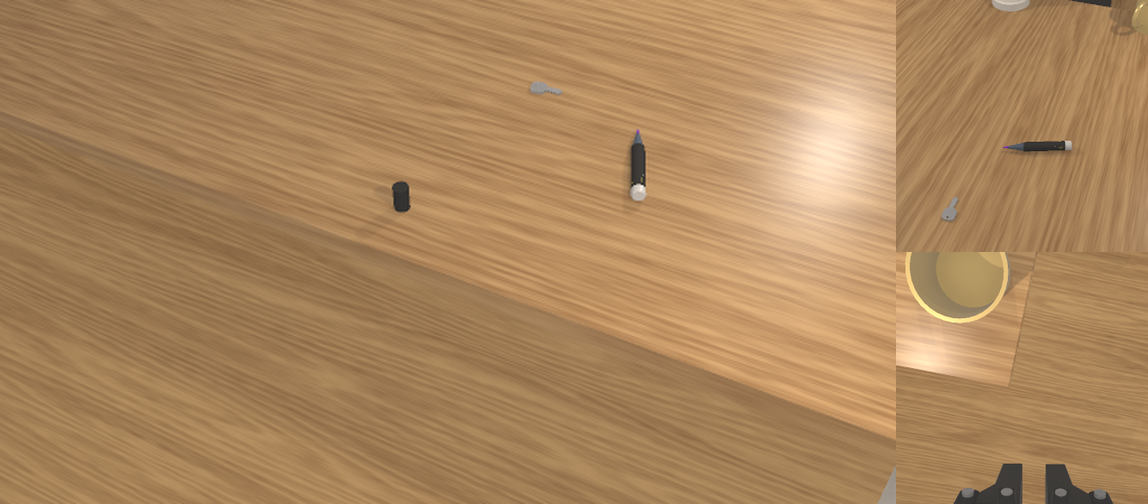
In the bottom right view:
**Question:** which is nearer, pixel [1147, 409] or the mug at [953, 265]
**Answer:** mug at [953, 265]

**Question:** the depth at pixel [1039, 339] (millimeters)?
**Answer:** 1112

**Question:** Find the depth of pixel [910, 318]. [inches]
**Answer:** 13.2

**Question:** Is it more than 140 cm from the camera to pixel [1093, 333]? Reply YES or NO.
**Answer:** NO.

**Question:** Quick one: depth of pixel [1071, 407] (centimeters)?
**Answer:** 117.5

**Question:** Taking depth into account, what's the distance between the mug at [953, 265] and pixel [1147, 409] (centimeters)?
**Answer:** 100.5

